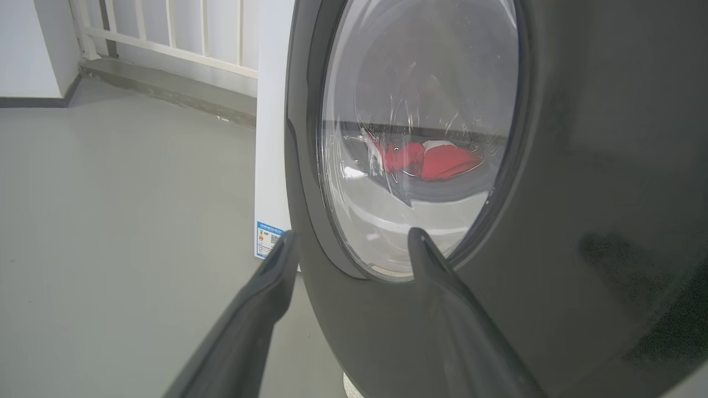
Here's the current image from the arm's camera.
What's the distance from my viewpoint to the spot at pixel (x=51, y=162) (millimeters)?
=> I'd say 794mm.
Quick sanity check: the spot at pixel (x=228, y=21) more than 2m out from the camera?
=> No.
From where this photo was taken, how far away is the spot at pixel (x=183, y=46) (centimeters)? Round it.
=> The depth is 103cm.
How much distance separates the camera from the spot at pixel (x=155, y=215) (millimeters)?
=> 737mm.
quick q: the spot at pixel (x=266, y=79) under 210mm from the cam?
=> No.
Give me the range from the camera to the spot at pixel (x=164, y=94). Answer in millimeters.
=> Somewhere near 1115mm.
